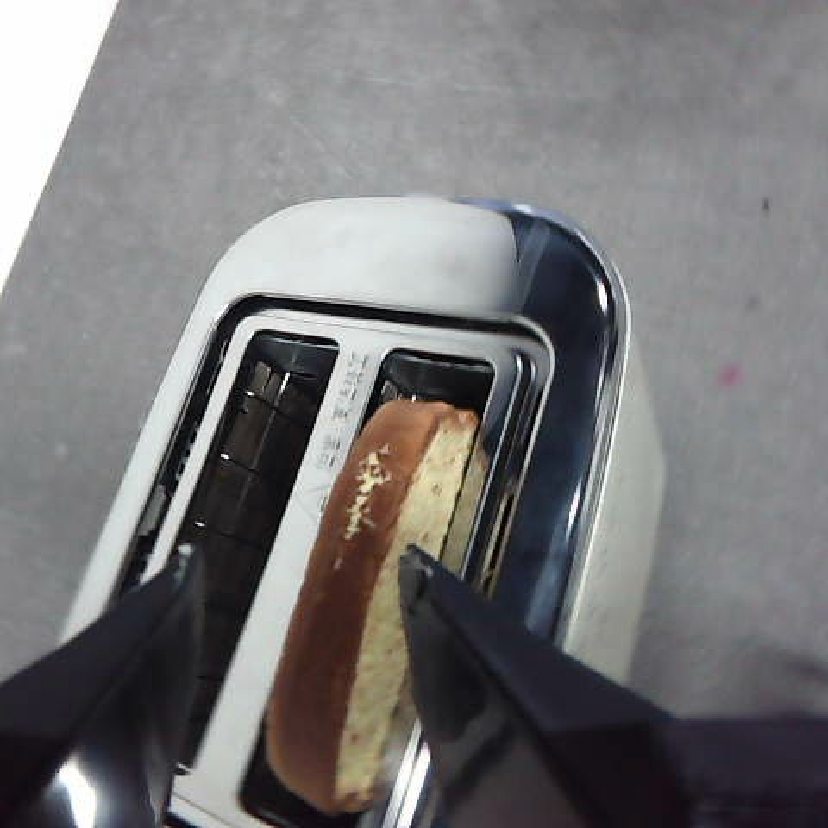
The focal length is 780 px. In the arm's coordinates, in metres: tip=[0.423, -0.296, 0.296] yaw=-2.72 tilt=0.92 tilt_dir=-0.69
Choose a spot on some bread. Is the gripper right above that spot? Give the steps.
Bread: at (380, 587)
Going straight down, the gripper lands at: (620, 703)
Gap right in the picture ≈ -0.008 m
Gap up in the picture ≈ 0.008 m
Picture right, in the arm's axes = (cos(yaw), sin(yaw)) = (cos(-2.72), sin(-2.72)) = (-0.912, -0.409)
Picture up, in the arm's axes = (-sin(yaw), cos(yaw)) = (0.409, -0.912)
Move = gap right * picture right + gap up * picture up = -0.008 * (-0.912, -0.409) + 0.008 * (0.409, -0.912) = (0.011, -0.004) m
Goal = tip + move = (0.423, -0.296) + (0.011, -0.004) = (0.434, -0.300) m
Distance to move = sqrt(0.011^2 + (-0.004)^2) = 0.012 m
Lined up (within 0.02 m)? 0.012 < 0.02, so yes
